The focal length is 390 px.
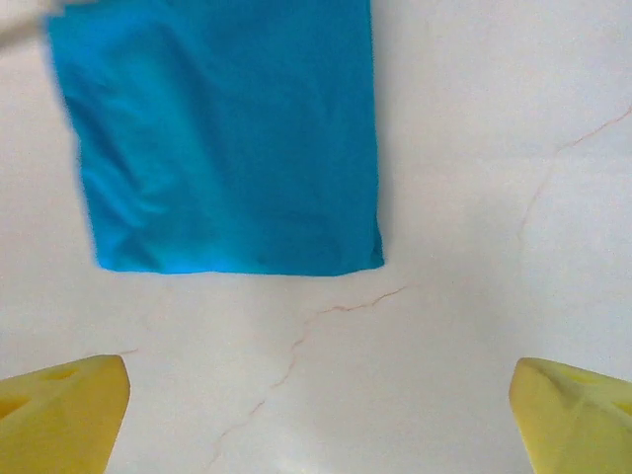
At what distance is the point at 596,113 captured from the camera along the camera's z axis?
0.634 ft

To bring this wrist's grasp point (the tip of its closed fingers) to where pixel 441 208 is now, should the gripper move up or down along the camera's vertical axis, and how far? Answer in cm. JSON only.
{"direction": "up", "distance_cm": 5.0}

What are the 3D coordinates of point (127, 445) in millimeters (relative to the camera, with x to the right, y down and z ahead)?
(-164, 184, 338)

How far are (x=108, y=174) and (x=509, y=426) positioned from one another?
31.8 cm

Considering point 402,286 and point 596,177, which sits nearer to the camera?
point 596,177

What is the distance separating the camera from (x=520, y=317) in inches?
8.30

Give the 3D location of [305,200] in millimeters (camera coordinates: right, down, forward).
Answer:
(-5, -22, 239)

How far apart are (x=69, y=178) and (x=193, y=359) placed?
20.6 cm

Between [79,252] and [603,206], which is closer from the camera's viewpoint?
[603,206]

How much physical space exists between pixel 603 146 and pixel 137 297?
0.336m

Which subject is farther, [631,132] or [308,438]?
[308,438]

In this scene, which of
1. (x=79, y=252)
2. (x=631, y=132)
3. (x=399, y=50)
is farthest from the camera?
(x=79, y=252)

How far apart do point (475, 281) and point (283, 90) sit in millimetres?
160

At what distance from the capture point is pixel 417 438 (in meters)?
0.236

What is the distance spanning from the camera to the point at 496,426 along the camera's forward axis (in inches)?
8.57

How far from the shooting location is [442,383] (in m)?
0.229

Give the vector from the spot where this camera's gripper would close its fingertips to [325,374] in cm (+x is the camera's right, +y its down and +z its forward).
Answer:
(0.6, 5.8, 16.5)

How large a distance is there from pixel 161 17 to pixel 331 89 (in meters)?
0.121

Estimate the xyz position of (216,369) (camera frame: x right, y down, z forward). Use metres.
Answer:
(-0.074, 0.101, 0.295)

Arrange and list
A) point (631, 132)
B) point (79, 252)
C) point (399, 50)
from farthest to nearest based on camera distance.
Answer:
1. point (79, 252)
2. point (399, 50)
3. point (631, 132)

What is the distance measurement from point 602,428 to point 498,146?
0.176 meters

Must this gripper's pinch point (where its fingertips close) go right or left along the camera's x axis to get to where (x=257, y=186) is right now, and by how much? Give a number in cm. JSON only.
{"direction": "left", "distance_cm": 3.8}

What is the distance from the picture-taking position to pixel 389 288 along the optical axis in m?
0.239

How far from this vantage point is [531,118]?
205 millimetres

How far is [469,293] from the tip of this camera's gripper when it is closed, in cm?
15.4

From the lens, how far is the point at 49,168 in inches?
14.39

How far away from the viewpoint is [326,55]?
0.729 ft
